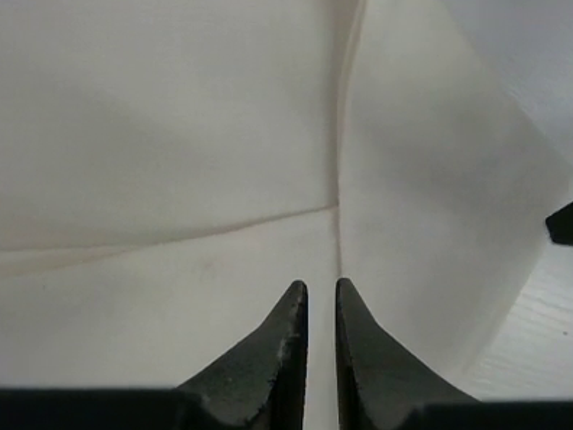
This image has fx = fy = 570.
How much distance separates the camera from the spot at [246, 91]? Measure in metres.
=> 0.230 m
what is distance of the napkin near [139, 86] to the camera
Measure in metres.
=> 0.212 m
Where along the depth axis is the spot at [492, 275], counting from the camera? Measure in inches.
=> 11.6 in
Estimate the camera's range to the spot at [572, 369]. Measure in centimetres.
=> 32.7 cm
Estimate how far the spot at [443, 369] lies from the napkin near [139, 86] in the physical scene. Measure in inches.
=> 7.7 in
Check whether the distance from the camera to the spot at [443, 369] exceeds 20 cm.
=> Yep
